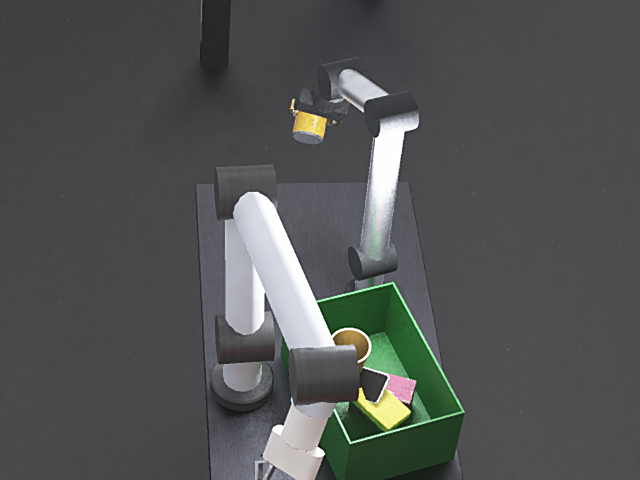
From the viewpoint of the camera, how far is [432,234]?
4761mm

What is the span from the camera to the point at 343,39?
536.6 centimetres

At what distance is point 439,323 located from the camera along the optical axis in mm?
4518

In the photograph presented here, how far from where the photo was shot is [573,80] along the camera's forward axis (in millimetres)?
5309

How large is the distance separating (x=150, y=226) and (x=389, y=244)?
4.393 ft

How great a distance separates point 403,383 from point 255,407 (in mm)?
329

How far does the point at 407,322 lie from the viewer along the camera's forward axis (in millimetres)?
3442

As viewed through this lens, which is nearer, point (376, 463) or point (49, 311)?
point (376, 463)

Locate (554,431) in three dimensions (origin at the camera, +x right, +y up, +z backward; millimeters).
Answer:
(644, -526, -4282)

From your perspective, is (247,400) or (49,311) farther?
(49,311)

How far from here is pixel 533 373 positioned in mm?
4417

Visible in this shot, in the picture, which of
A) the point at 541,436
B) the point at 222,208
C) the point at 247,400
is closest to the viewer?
the point at 222,208

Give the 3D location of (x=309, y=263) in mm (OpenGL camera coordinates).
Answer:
(-25, -56, -3732)

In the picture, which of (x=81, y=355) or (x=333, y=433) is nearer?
(x=333, y=433)

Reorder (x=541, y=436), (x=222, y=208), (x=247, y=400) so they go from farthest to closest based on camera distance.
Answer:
(x=541, y=436)
(x=247, y=400)
(x=222, y=208)

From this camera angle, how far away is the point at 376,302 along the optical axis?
3.506 metres

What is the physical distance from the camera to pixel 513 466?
4191 millimetres

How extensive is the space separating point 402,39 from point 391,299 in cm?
206.1

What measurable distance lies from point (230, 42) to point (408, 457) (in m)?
2.364

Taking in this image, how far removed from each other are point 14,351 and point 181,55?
135.9cm

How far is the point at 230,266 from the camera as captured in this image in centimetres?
322.0

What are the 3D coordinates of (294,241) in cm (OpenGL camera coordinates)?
(-6.2, -0.4, -377.7)

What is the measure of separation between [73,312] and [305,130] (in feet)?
3.702
